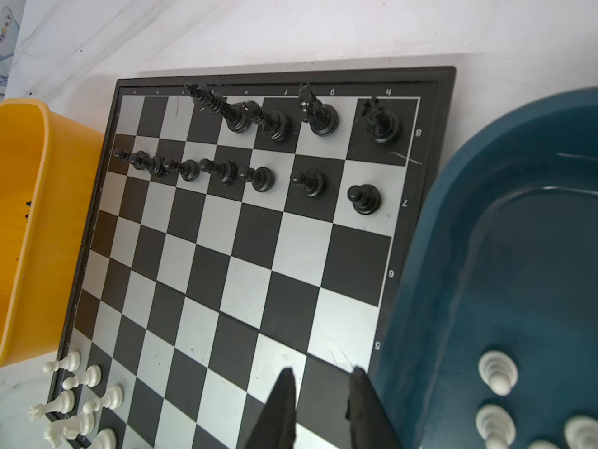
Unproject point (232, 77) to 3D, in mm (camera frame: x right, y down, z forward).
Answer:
(-49, -104, 228)

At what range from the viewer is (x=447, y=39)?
0.170m

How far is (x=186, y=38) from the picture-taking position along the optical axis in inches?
11.68

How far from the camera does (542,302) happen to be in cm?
13.5

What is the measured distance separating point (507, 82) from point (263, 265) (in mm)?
171

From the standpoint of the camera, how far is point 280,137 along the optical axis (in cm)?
19.8

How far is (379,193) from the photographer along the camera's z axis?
0.535 feet

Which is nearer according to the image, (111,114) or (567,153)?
(567,153)

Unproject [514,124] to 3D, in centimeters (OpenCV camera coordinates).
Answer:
(7.1, -3.1, 9.4)

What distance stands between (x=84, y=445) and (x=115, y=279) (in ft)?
0.445

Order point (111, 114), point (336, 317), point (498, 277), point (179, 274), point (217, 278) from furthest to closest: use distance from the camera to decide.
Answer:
point (111, 114) > point (179, 274) > point (217, 278) > point (336, 317) > point (498, 277)

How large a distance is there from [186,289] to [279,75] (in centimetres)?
15.9

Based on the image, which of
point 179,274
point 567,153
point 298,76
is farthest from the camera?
point 179,274

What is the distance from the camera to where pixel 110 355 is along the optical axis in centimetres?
27.6

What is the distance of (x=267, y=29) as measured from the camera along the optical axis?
243 millimetres

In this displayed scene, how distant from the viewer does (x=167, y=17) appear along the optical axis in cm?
31.6

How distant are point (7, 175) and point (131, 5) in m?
0.237

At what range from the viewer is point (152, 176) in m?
0.268

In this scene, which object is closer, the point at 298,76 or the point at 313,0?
the point at 298,76

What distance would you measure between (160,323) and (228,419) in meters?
0.088

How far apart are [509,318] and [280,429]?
0.418 feet

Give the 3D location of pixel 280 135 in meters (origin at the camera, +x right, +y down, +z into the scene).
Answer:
(-0.012, -0.055, 0.197)

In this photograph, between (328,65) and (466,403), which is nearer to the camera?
(466,403)
